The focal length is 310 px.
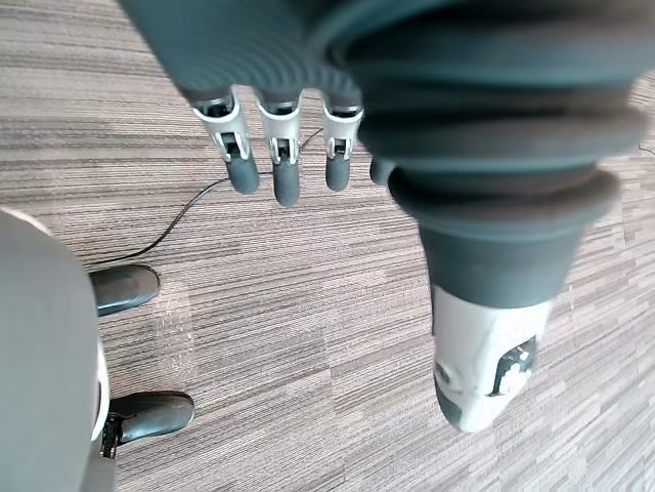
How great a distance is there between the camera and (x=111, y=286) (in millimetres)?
488

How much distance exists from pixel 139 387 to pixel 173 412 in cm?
6.9

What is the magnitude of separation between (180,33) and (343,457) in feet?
2.595

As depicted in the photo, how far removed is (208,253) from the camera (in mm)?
574

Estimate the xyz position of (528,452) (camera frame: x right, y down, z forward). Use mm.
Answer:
(607, 623, 970)

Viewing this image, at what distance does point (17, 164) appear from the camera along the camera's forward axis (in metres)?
0.455

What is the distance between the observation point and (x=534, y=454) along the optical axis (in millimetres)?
987

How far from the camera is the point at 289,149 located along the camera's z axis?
171 millimetres

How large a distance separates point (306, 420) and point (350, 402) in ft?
0.348

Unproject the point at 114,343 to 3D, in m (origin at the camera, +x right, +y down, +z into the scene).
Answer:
(-0.359, 0.146, 0.504)

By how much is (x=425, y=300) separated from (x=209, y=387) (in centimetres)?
52.9

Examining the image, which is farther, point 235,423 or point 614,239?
point 614,239

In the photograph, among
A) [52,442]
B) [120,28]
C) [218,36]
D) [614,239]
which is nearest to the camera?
[218,36]

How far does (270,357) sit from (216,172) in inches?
14.57

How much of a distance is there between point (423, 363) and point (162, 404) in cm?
57.9

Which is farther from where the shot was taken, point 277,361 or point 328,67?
point 277,361

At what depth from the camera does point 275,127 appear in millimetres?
156

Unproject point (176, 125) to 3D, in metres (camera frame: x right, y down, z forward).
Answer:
(-0.279, -0.225, 0.546)

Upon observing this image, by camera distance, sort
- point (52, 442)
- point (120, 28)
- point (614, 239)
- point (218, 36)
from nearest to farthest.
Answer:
point (218, 36) → point (52, 442) → point (120, 28) → point (614, 239)

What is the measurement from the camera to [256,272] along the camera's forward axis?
610 millimetres

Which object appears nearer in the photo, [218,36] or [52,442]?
[218,36]

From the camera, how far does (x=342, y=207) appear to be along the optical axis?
693 mm

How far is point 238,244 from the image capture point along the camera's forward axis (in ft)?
1.957
